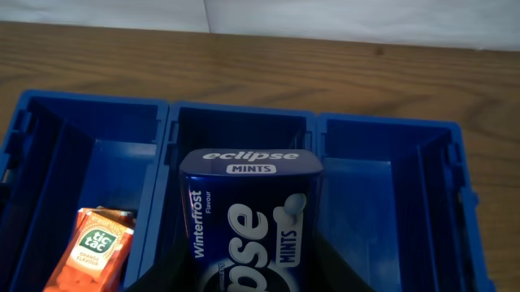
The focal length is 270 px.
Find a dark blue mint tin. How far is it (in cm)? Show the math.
Pixel: (252, 187)
Opposite edges: (186, 220), (314, 220)
Apparent span = 314 - 186 = 128 px
Real span ≈ 3.2 cm
Depth = focal length · real span / apparent span = 270 · 3.2 / 128 = 6.8 cm
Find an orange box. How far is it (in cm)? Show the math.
Pixel: (87, 270)
Opposite edges: (67, 248), (116, 275)
Apparent span = √((116 - 67)² + (275 - 248)²) = 56 px
Real span ≈ 3.8 cm
Depth = focal length · real span / apparent span = 270 · 3.8 / 56 = 18.3 cm
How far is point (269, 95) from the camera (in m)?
0.275
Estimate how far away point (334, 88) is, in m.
0.281
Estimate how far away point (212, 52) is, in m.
0.288
